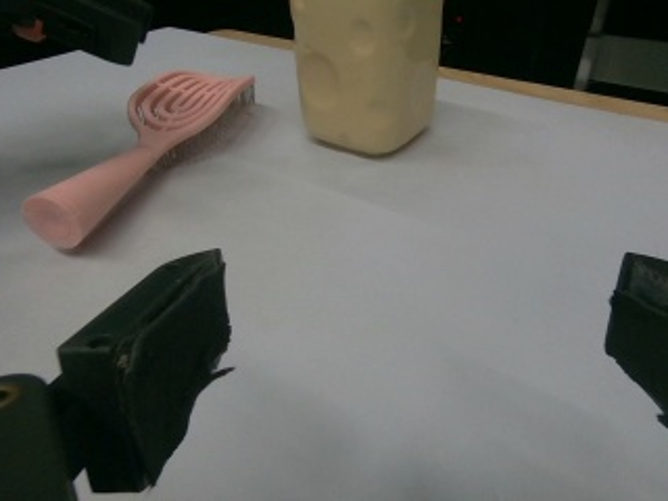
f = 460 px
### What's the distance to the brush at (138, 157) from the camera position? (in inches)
The camera is 11 inches from the brush at (138, 157).

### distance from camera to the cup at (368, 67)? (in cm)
About 28 centimetres from the camera.

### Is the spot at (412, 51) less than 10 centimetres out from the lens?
No

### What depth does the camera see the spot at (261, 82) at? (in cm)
Close to 46 centimetres.

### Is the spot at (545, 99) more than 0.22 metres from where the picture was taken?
Yes

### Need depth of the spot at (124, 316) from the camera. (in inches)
It's 3 inches away.

